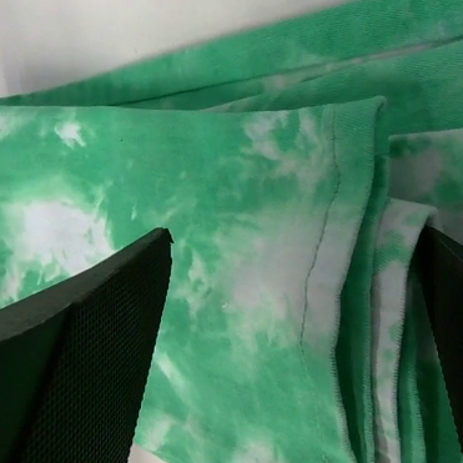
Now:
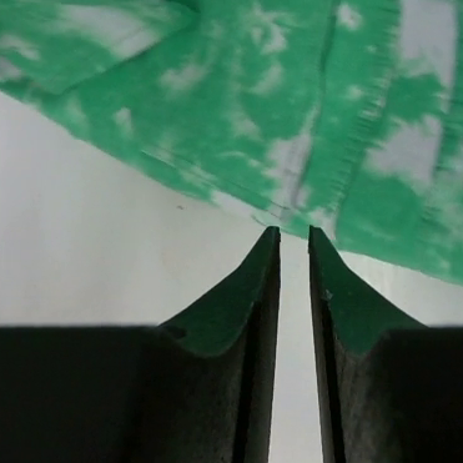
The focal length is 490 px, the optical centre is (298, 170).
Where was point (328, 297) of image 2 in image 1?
on the gripper
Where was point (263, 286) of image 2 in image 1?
on the gripper
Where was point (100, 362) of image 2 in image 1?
on the gripper
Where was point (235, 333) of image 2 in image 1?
on the gripper
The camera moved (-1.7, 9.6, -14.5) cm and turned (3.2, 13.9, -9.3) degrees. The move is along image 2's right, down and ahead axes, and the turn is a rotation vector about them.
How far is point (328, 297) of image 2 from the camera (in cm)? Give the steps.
Same point in image 1: it moves with the camera, so can't triangulate
Depth ≈ 9.2 cm
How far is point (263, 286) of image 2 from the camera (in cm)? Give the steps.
Same point in image 1: it moves with the camera, so can't triangulate
Depth ≈ 9.9 cm
